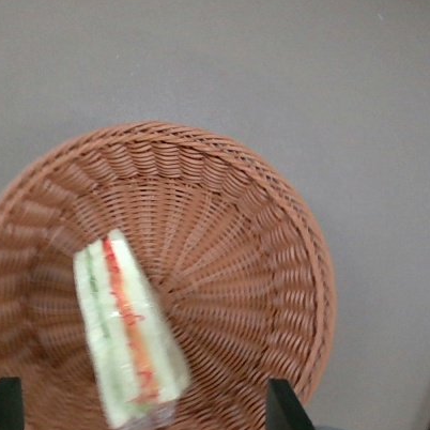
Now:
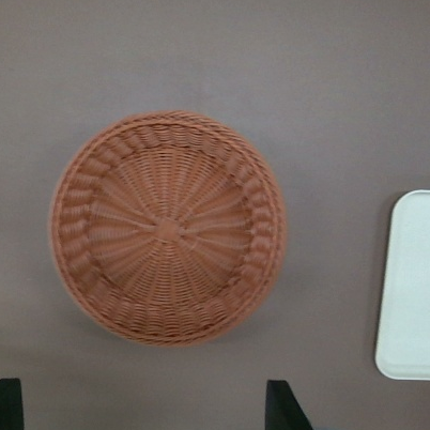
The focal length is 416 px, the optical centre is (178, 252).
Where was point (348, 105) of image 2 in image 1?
out of view
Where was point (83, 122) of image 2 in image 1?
[80, 110]
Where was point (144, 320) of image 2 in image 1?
[76, 425]
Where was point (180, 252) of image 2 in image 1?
hidden
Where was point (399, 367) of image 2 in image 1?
out of view
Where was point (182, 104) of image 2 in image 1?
[228, 132]
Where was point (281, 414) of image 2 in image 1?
on the gripper
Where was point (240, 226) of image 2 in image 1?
[256, 327]
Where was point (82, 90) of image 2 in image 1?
[94, 65]
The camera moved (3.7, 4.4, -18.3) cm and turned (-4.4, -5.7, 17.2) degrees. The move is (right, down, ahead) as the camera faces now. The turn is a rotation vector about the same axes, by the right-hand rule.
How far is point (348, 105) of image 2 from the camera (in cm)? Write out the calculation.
In image 1: out of view, so can't triangulate
Estimated depth ~ 53.1 cm
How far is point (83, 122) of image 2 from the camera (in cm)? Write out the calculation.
In image 1: (80, 110)
Lens distortion: small
Without the rotation = (80, 110) rotated by (4.4, 5.7, -17.2) degrees = (78, 107)
Shift in y = 107 - 122 = -15 px
Pixels from centre = 107 - 252 = -145 px
Depth = (focal length * move down - pixels from centre * move ahead) / shift = (416 * 4.4 - (-145) * (-18.3)) / (-15) = (1830.4 - 2653.5) / (-15) = -823.1 / (-15) = 54.9 cm
